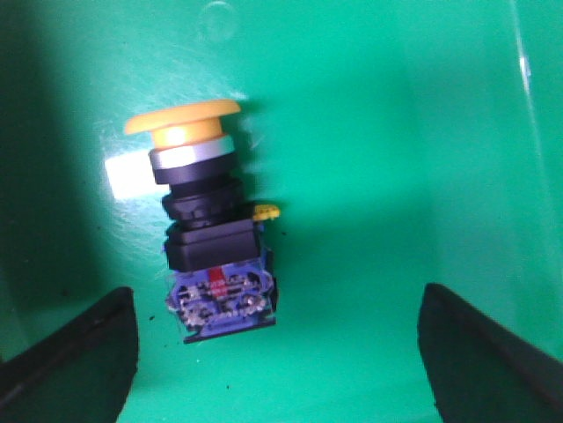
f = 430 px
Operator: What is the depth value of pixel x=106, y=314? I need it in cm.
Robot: 9.6cm.
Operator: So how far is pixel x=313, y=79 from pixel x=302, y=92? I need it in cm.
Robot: 0.7cm.
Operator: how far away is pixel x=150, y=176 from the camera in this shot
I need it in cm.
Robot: 17.2cm.
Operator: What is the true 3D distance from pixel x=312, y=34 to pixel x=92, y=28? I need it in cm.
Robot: 8.4cm.
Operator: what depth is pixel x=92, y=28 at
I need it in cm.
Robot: 16.7cm.
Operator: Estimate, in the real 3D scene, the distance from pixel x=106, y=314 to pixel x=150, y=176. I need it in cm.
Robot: 8.5cm.
